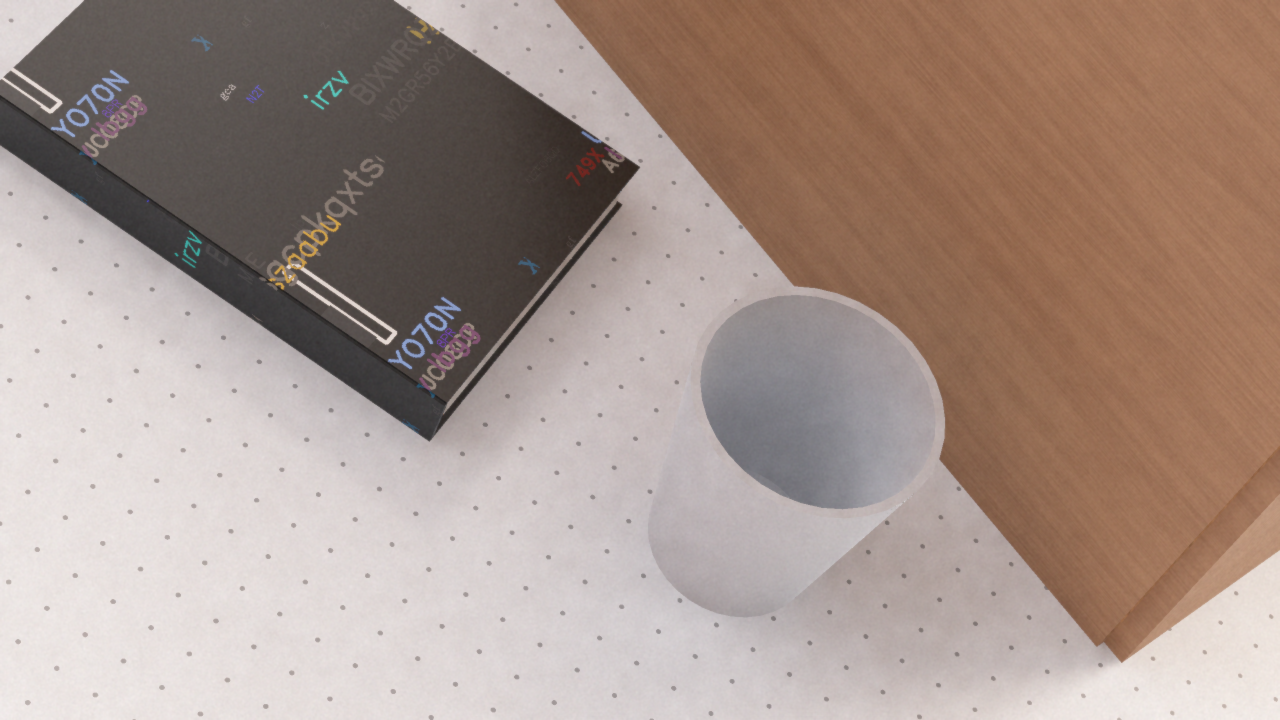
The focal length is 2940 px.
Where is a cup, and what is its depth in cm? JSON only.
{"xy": [800, 435], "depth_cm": 93.3}
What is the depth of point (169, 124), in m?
0.937
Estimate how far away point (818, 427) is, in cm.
92.7
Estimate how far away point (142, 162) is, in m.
0.927
